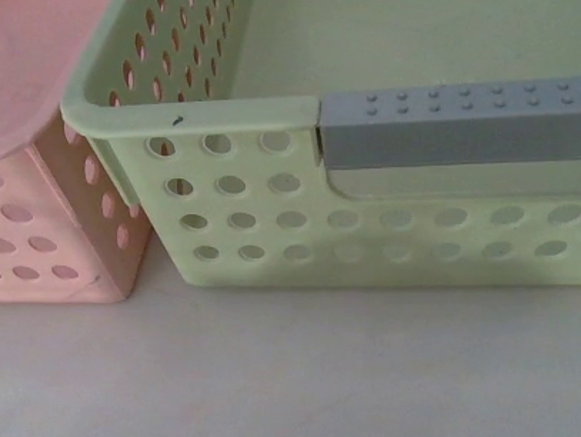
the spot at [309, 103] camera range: 12 cm.
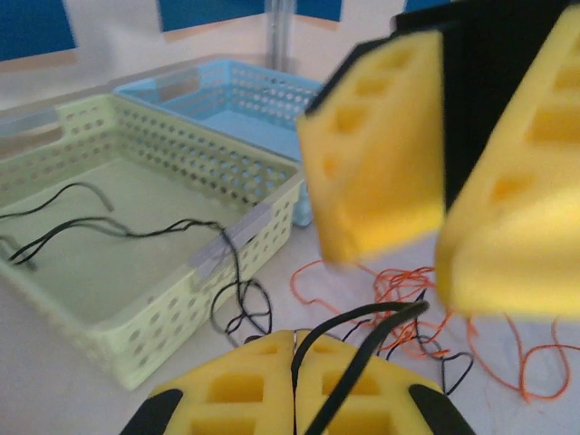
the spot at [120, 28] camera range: 45 cm.
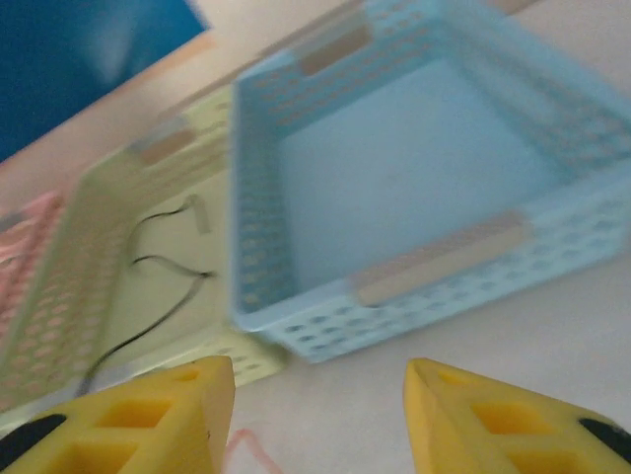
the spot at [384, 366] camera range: 23 cm.
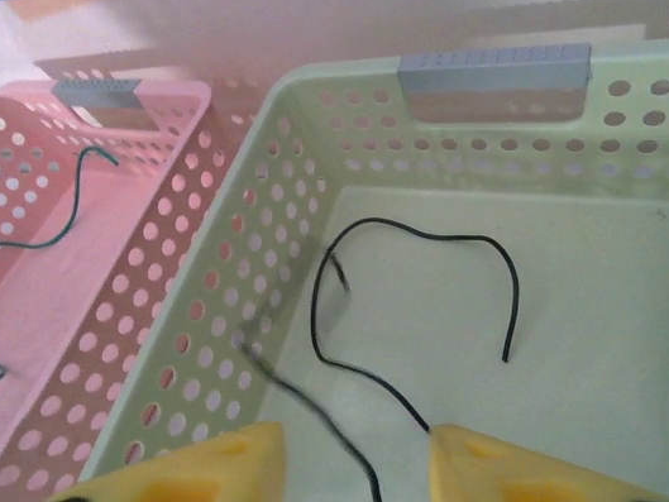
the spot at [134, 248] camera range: 23 cm.
